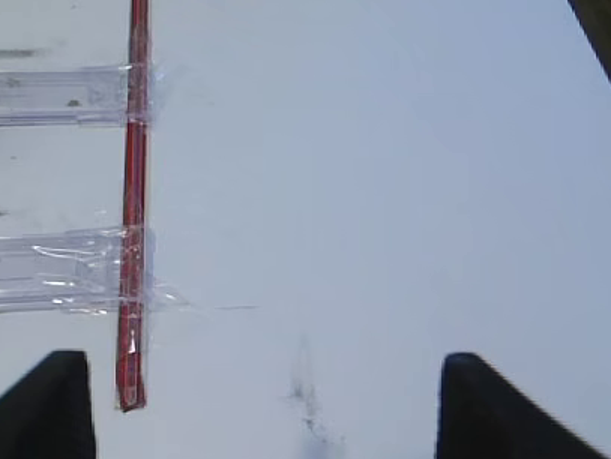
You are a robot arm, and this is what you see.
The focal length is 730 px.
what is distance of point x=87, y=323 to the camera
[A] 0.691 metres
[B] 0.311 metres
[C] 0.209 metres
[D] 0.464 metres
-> B
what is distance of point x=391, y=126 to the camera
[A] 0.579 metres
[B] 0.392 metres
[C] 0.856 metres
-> B
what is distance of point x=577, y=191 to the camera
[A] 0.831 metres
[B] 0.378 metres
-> B
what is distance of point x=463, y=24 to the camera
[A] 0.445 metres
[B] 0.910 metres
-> A
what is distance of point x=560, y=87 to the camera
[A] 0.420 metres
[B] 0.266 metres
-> A
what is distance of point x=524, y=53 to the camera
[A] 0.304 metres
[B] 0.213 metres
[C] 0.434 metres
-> C
